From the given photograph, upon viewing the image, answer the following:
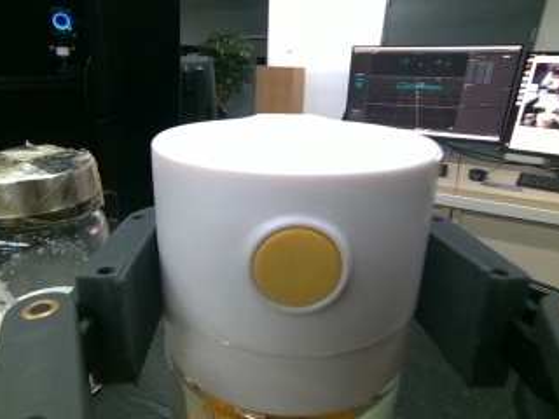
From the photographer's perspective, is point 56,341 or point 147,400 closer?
point 56,341

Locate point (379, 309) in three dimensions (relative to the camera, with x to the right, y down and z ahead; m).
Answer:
(0.019, 0.019, 0.073)

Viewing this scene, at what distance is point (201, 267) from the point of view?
0.226ft

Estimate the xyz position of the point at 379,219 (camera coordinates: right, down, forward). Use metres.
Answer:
(0.017, 0.002, 0.066)

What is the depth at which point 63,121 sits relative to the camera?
4.294 feet

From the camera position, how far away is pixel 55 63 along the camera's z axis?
4.076ft

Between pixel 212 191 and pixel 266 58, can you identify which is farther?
pixel 266 58

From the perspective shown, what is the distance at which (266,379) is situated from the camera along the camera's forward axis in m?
0.07

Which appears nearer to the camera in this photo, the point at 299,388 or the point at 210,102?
the point at 299,388

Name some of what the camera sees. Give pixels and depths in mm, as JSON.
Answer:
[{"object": "white cap", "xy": [297, 254], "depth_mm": 64}]

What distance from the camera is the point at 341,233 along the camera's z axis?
64mm

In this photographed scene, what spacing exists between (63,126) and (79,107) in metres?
0.10

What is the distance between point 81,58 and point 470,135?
1491 millimetres

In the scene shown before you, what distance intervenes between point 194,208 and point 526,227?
1.43 metres

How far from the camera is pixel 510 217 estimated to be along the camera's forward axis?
126.3 centimetres

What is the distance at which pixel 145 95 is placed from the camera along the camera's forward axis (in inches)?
54.54

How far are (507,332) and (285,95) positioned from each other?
13.784 ft

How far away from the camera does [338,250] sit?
0.212 feet
